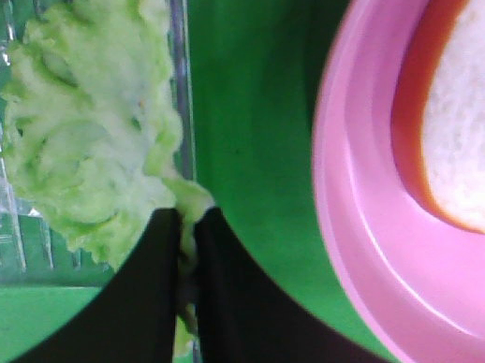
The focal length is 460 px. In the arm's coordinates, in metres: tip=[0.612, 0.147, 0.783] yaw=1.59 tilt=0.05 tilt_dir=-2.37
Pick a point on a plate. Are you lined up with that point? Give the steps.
Plate: pixel (411, 270)
Going straight down, the gripper lands at: (186, 162)
Gap right in the picture ~ 0.080 m
Gap up in the picture ~ -0.033 m
Picture right, in the arm's axes = (cos(yaw), sin(yaw)) = (cos(1.59), sin(1.59)) = (-0.019, 1.000)
Picture up, in the arm's axes = (-sin(yaw), cos(yaw)) = (-1.000, -0.019)
Move = gap right * picture right + gap up * picture up = 0.080 * (-0.019, 1.000) + (-0.033) * (-1.000, -0.019) = (0.031, 0.081) m
Goal = tip + move = (0.612, 0.147) + (0.031, 0.081) = (0.643, 0.228) m
Length of the move = sqrt(0.031**2 + 0.081**2) = 0.087 m
Lined up (within 0.02 m)? 0.087 >= 0.02, so no
